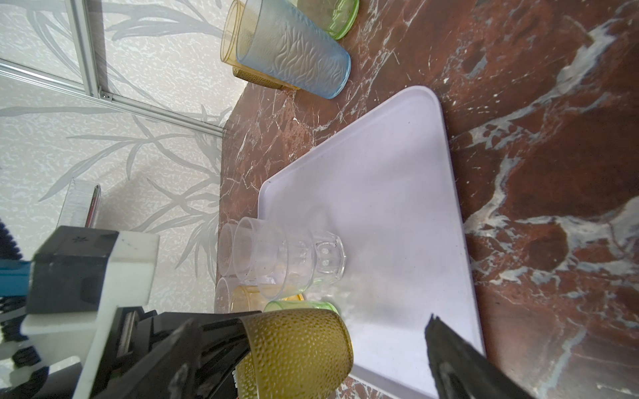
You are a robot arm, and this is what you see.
the tray at pixel (x=369, y=187) side-to-side offset from the fingertips (metres; positive means left): -0.072
remaining fingertip advance to the tray at pixel (x=369, y=187) (metres): 0.181
